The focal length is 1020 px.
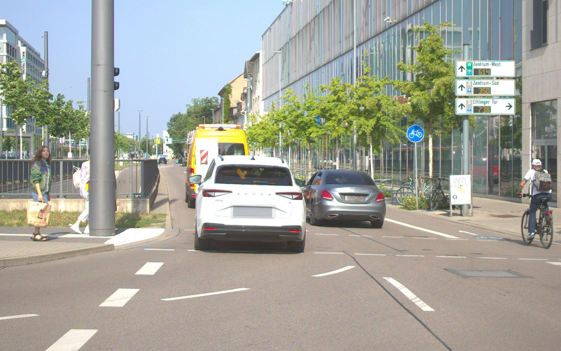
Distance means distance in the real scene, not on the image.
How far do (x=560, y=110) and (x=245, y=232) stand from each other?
2100cm

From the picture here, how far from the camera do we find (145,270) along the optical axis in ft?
47.3

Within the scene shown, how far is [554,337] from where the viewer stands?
955cm

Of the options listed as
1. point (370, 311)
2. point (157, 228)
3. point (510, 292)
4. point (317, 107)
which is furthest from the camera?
point (317, 107)

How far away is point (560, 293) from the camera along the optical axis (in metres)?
13.0

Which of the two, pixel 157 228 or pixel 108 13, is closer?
pixel 108 13

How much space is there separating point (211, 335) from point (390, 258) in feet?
26.3

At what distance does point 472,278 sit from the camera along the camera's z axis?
14.5 meters

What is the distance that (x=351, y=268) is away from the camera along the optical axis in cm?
1519

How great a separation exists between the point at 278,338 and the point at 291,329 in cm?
50

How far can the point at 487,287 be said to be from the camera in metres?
13.3

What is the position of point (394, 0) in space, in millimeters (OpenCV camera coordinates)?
(6718, -10203, 59839)

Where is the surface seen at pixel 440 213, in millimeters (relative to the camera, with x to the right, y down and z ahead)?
(5315, 1246, 33797)

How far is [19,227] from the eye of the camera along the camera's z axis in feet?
73.1

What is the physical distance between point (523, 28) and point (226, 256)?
81.2ft

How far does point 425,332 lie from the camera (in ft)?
31.8

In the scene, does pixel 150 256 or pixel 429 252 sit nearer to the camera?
pixel 150 256

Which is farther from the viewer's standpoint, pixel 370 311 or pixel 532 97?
pixel 532 97

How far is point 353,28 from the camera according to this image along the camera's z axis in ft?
240

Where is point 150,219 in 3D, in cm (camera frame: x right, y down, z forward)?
(-308, 102, 2398)

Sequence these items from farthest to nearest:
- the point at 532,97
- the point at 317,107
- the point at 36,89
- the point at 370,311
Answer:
1. the point at 317,107
2. the point at 36,89
3. the point at 532,97
4. the point at 370,311

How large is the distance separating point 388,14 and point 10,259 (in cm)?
4961

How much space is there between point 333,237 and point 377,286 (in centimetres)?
852
